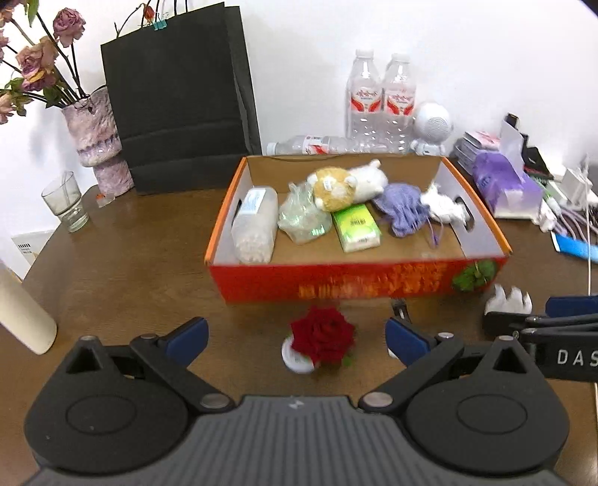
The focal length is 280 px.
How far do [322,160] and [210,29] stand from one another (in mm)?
276

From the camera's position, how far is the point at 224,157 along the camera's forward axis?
0.450 meters

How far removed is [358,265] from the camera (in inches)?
9.92

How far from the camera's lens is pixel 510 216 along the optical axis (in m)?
0.373

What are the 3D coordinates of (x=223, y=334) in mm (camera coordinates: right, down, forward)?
(-80, 89, 282)

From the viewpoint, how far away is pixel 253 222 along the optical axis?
12.27 inches

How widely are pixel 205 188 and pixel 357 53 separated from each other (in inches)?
14.62

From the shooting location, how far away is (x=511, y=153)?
35.3 centimetres

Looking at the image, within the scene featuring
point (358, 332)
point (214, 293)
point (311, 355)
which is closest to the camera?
point (311, 355)

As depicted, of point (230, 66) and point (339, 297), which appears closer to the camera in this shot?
point (339, 297)

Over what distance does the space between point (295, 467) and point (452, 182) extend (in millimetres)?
432

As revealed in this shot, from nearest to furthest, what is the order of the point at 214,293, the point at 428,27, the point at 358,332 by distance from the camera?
1. the point at 358,332
2. the point at 214,293
3. the point at 428,27

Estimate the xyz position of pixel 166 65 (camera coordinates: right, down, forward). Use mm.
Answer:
(-211, -295, 335)

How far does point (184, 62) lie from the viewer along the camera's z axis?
13.14 inches

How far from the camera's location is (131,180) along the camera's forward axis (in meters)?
0.517

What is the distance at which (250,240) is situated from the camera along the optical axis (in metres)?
0.316

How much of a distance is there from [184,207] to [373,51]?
435 mm

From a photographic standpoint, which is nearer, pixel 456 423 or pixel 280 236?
pixel 456 423

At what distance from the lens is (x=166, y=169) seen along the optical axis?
465 mm

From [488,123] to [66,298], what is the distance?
0.888m

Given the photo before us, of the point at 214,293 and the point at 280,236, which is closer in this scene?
the point at 214,293

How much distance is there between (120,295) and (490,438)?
15.96 inches

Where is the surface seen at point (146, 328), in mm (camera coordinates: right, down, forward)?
(-182, 92, 290)
